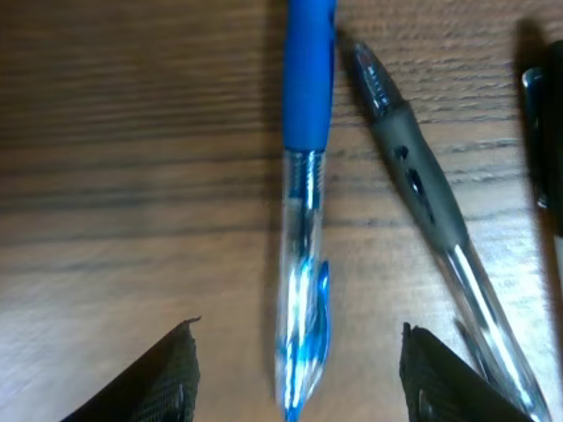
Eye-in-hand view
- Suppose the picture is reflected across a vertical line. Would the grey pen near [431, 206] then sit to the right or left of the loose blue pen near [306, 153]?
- Left.
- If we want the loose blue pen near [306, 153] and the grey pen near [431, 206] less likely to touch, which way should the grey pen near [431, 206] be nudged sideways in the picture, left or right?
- Right.
